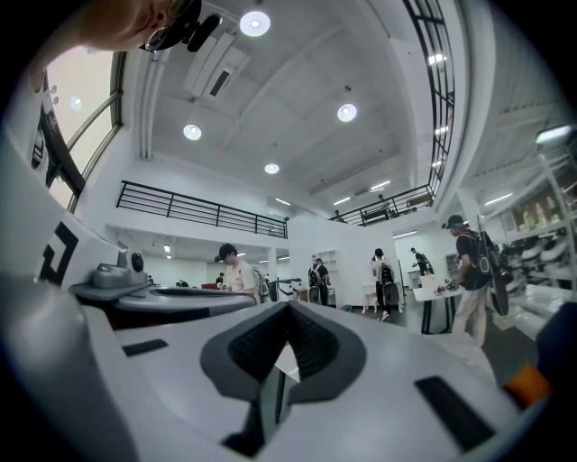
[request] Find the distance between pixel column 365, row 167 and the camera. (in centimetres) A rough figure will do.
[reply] 544 centimetres
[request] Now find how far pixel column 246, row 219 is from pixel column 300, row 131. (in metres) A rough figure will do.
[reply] 3.62 metres
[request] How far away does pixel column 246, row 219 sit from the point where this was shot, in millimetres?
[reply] 4757 millimetres
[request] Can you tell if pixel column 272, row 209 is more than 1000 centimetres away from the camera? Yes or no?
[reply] no
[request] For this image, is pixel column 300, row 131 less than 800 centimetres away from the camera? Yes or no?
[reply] yes
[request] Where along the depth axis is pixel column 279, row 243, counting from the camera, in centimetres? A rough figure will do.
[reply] 516 centimetres
